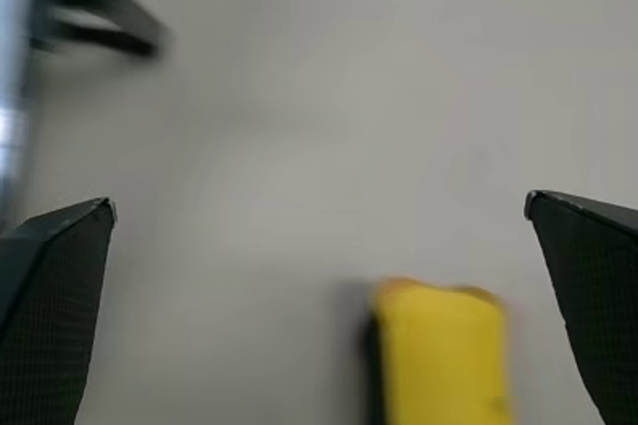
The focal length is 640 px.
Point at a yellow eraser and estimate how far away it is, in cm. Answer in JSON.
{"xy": [447, 417], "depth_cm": 17.6}
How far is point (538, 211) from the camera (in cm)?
10.1
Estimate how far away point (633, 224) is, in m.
0.079
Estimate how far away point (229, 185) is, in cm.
24.2
